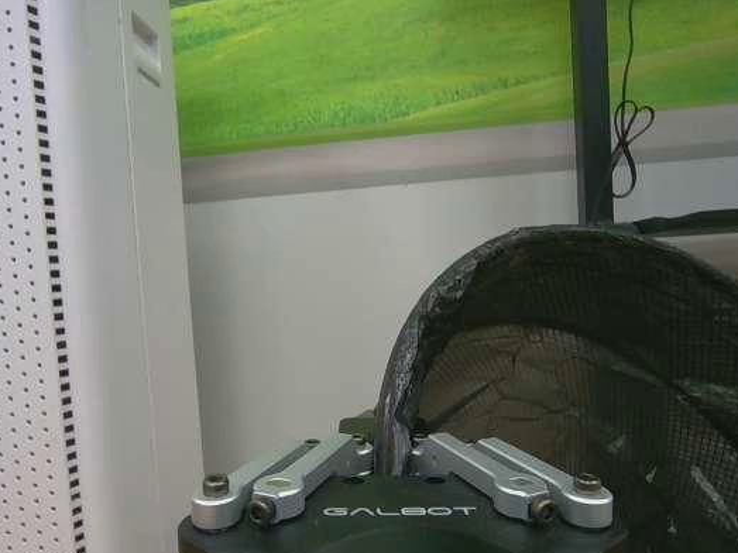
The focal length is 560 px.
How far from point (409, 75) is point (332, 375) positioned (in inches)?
21.77

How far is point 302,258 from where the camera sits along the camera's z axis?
1018 mm

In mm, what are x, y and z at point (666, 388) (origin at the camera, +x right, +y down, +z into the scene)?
(145, 55, 271)

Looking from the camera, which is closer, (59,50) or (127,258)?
(59,50)

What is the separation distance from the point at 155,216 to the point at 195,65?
45.2 cm

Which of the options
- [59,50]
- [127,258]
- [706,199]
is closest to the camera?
[59,50]

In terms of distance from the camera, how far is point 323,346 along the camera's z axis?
3.344 feet

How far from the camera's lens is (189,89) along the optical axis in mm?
1028

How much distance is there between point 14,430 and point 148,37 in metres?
0.500

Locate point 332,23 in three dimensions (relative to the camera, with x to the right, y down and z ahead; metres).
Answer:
(-0.066, -0.447, 0.997)

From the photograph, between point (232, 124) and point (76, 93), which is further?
point (232, 124)

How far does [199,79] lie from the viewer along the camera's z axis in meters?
1.025

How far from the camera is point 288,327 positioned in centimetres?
102.6

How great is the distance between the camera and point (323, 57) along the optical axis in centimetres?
100.0

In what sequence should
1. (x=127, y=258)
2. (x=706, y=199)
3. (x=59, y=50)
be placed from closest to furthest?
(x=59, y=50)
(x=127, y=258)
(x=706, y=199)

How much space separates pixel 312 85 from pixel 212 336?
1.631 feet

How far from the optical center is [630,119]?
3.114 ft

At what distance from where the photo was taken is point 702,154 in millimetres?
937

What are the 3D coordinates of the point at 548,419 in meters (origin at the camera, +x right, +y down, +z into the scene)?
(0.089, 0.071, 0.275)

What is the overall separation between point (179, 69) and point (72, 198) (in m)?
0.581

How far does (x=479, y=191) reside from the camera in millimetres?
979

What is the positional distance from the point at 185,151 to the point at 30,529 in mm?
699

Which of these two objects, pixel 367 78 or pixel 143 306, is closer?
pixel 143 306
